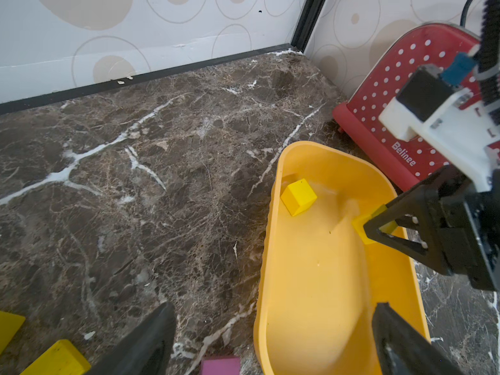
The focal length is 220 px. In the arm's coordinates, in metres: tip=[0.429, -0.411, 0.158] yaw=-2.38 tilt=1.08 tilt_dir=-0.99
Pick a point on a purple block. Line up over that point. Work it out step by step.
Purple block: pixel (219, 369)
Spot straight below the gripper: (227, 330)
Gap right in the picture ~ -0.008 m
Gap up in the picture ~ -0.026 m
Picture right, in the arm's axes = (cos(yaw), sin(yaw)) = (cos(-2.38), sin(-2.38)) = (-0.724, -0.690)
Picture up, in the arm's axes = (-sin(yaw), cos(yaw)) = (0.690, -0.724)
Move = gap right * picture right + gap up * picture up = -0.008 * (-0.724, -0.690) + (-0.026) * (0.690, -0.724) = (-0.012, 0.024) m
Goal = tip + move = (0.429, -0.411) + (-0.012, 0.024) = (0.417, -0.387) m
Distance to move = sqrt((-0.012)**2 + 0.024**2) = 0.027 m
Lined up before the move (within 0.02 m)? 0.027 >= 0.02, so no
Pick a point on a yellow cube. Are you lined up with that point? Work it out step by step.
Yellow cube: pixel (299, 197)
Spot straight below the gripper: (227, 330)
Gap right in the picture ~ 0.067 m
Gap up in the picture ~ 0.132 m
Picture right, in the arm's axes = (cos(yaw), sin(yaw)) = (cos(-2.38), sin(-2.38)) = (-0.724, -0.690)
Picture up, in the arm's axes = (-sin(yaw), cos(yaw)) = (0.690, -0.724)
Move = gap right * picture right + gap up * picture up = 0.067 * (-0.724, -0.690) + 0.132 * (0.690, -0.724) = (0.043, -0.142) m
Goal = tip + move = (0.429, -0.411) + (0.043, -0.142) = (0.472, -0.553) m
Distance to move = sqrt(0.043**2 + (-0.142)**2) = 0.148 m
Lined up (within 0.02 m)? 0.148 >= 0.02, so no
